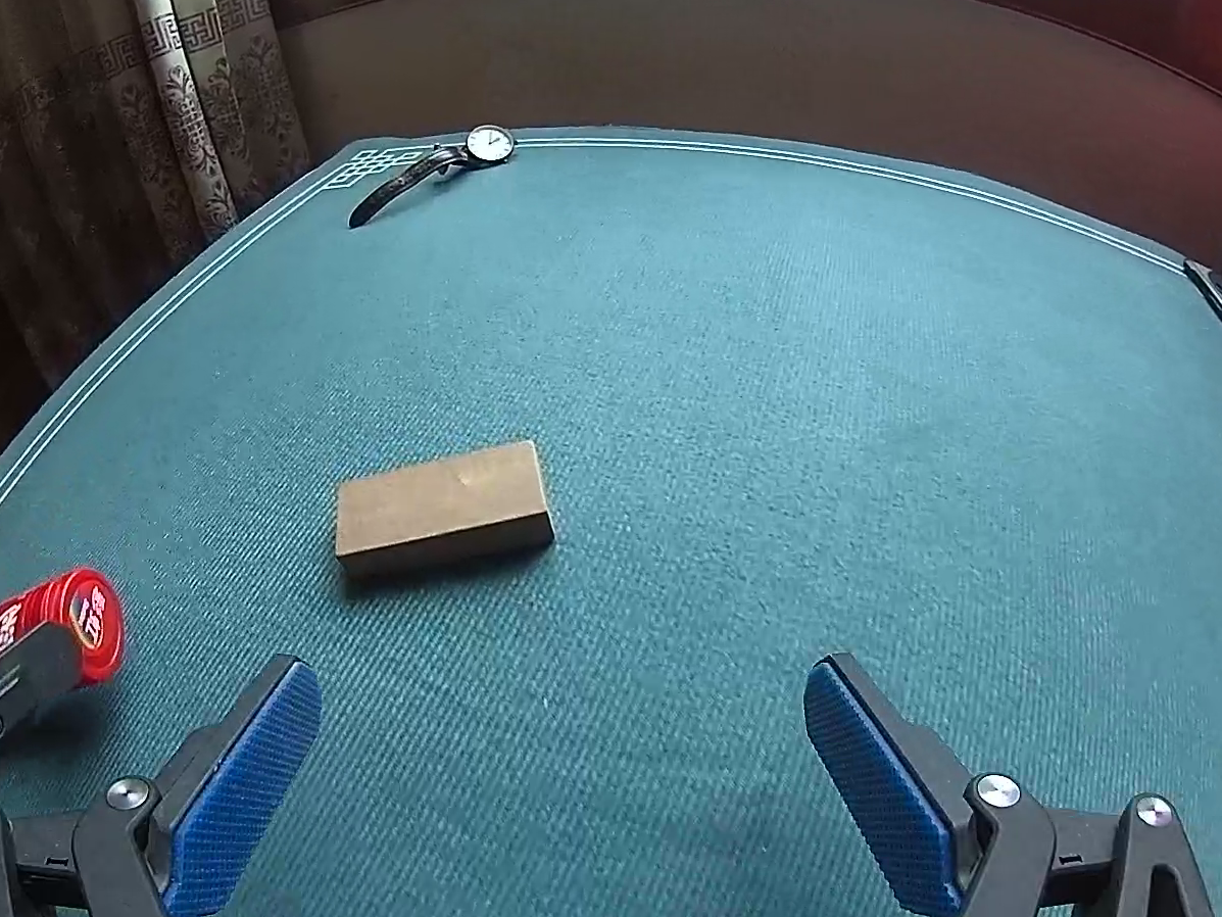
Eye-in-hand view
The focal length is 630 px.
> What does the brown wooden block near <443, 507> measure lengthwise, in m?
I'd guess 0.059 meters.
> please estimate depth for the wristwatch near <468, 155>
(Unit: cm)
36.3 centimeters.
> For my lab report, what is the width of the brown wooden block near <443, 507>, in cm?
About 3.0 centimeters.
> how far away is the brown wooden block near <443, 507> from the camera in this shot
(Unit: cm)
Somewhere near 16.6 centimeters.
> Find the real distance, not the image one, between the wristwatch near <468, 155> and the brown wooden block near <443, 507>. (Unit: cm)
I'd say 29.4 centimeters.
